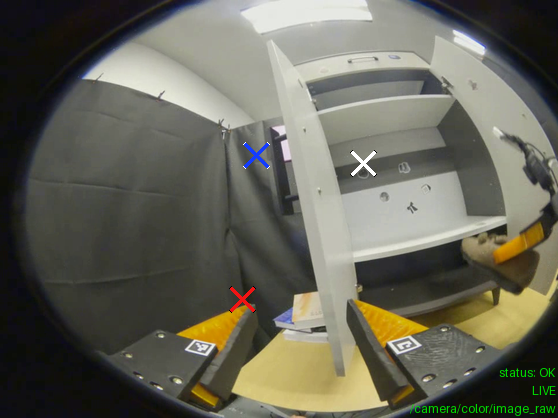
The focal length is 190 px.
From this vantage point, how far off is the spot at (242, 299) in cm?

about 99.7cm

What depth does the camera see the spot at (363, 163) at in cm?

about 65.6cm

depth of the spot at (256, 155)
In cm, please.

about 122.8cm

